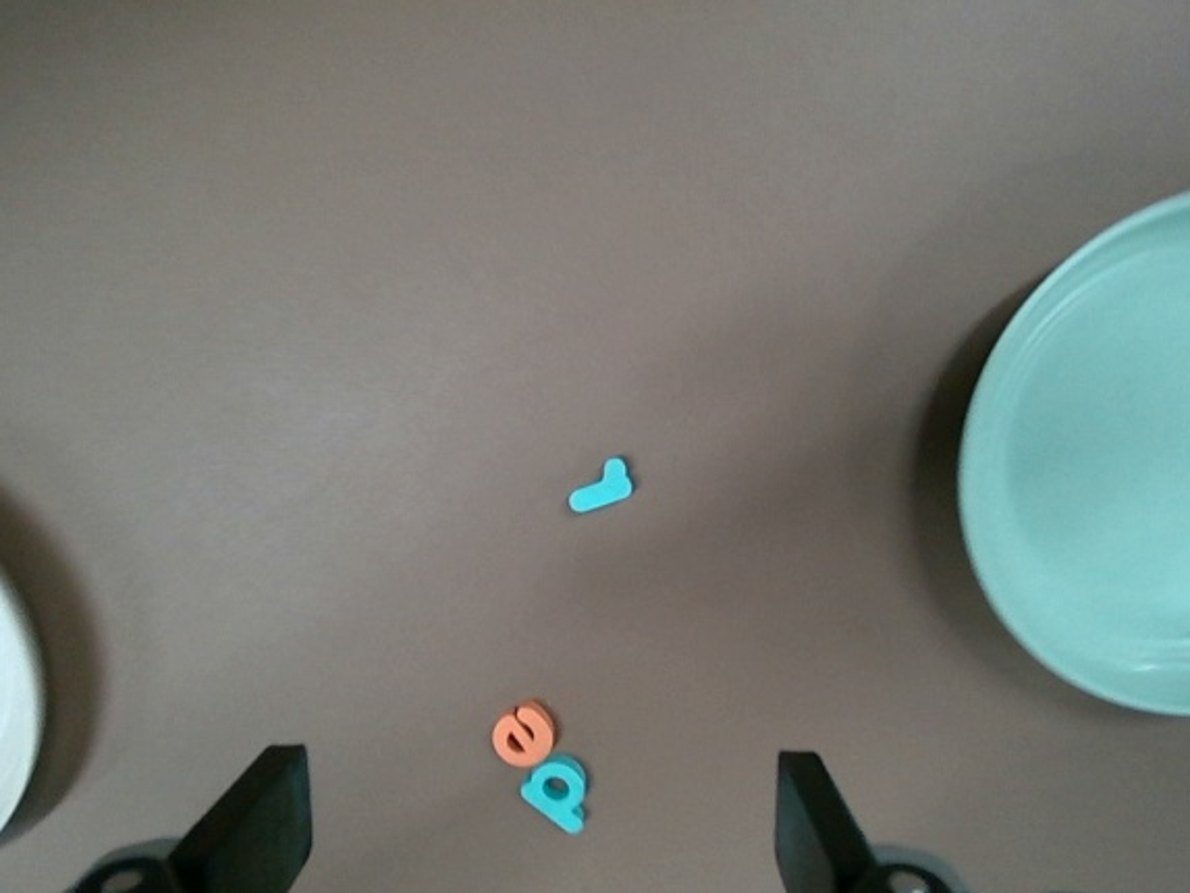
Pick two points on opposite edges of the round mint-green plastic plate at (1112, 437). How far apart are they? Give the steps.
Actual size ~ 18.0 cm
Edge pixels: (1111, 229), (1111, 698)
Apparent size = 698 - 229 = 469 px
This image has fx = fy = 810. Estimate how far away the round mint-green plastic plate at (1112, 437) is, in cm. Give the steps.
Depth = focal length * actual size / apparent size = 810 * 18.0 / 469 = 31.1 cm
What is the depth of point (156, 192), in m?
0.317
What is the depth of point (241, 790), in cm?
13.0
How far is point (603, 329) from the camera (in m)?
0.320
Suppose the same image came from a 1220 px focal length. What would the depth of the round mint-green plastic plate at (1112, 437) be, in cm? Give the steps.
Depth = focal length * actual size / apparent size = 1220 * 18.0 / 469 = 46.8 cm
